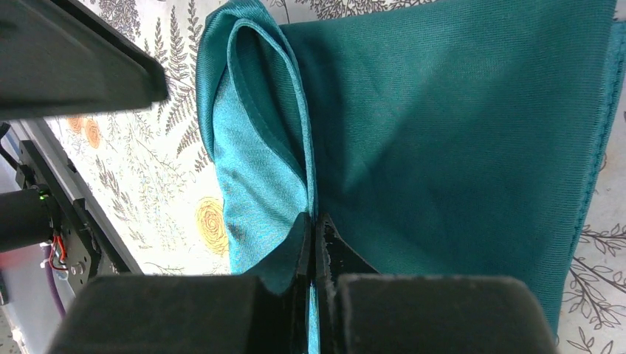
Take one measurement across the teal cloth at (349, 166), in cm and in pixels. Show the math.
Physical span ≈ 16.1 cm
Opposite edges: (215, 166), (598, 166)
Span in the image = 598 - 215 = 383 px
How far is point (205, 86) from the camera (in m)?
0.162
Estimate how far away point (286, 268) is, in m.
0.083
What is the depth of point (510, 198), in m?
0.108
